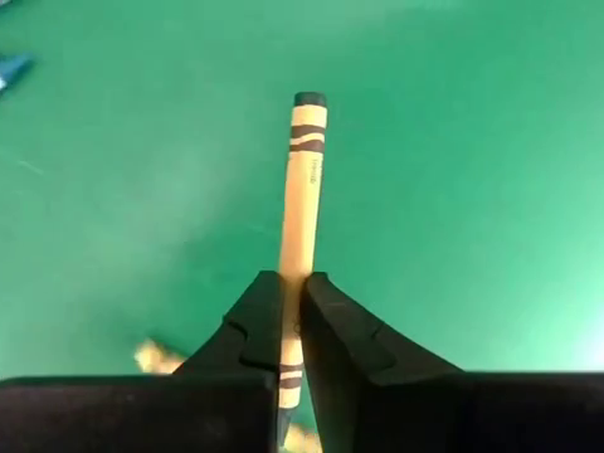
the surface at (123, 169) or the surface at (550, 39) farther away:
the surface at (550, 39)
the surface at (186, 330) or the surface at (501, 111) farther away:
the surface at (501, 111)
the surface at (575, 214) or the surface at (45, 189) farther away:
the surface at (575, 214)
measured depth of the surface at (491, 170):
18 cm
